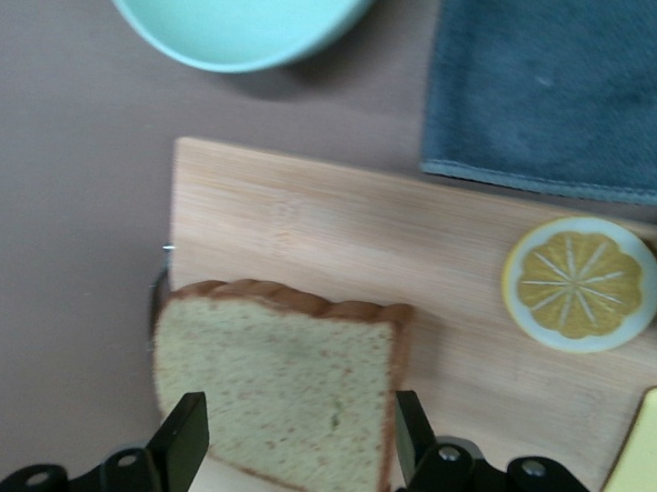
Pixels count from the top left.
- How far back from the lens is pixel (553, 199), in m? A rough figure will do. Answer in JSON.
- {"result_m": 0.19}
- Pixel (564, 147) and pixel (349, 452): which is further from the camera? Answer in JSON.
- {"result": "pixel (349, 452)"}
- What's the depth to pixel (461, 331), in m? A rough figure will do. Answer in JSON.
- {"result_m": 0.20}
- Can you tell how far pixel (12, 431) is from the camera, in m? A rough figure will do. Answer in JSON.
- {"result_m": 0.36}
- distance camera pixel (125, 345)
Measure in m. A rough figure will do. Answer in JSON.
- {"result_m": 0.29}
